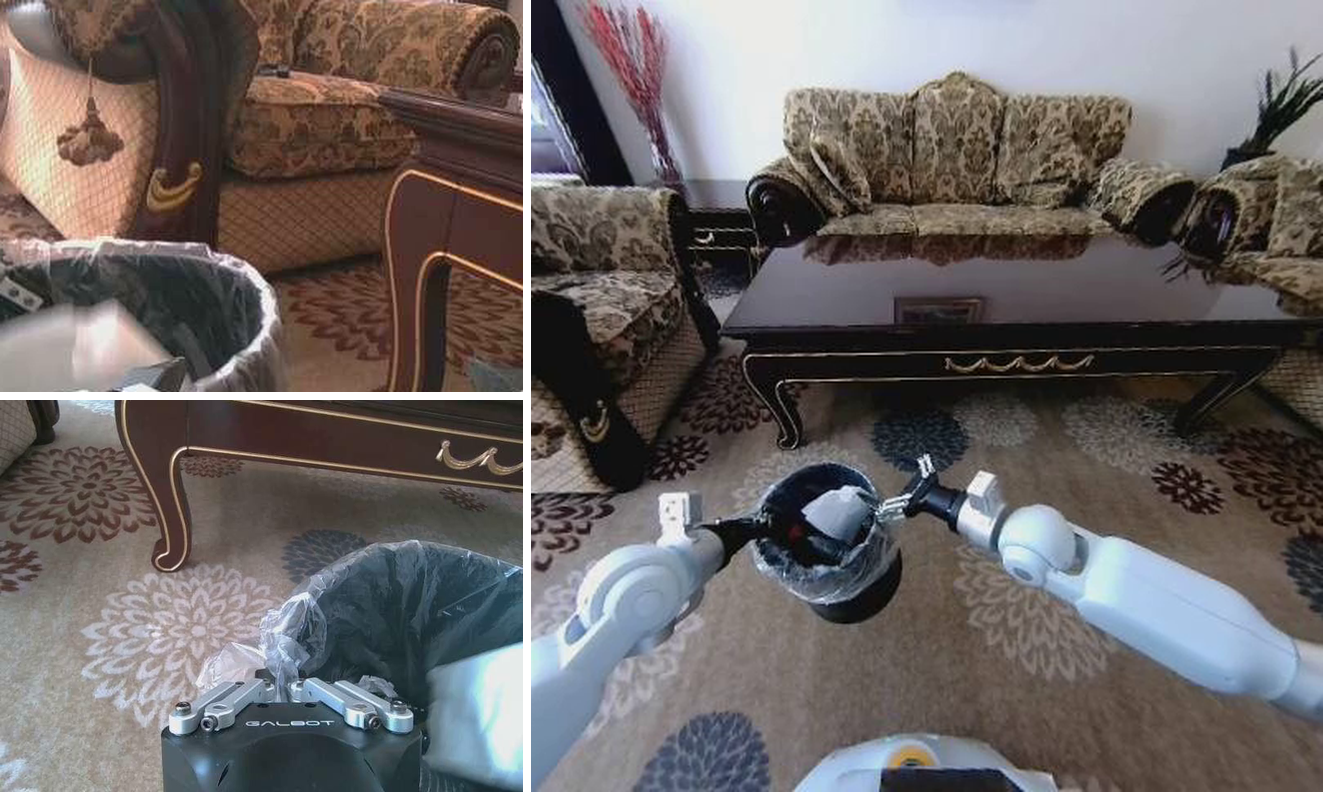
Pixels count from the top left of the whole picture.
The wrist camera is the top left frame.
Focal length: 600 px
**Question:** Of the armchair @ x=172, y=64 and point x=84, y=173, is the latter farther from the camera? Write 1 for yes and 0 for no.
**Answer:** 1

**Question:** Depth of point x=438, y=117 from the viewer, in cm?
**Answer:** 71.5

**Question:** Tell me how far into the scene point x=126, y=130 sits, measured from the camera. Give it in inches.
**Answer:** 43.0

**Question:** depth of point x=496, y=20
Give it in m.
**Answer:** 1.478

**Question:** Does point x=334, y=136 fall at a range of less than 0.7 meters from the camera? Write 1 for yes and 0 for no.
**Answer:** 0

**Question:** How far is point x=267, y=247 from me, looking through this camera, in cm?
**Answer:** 129.5

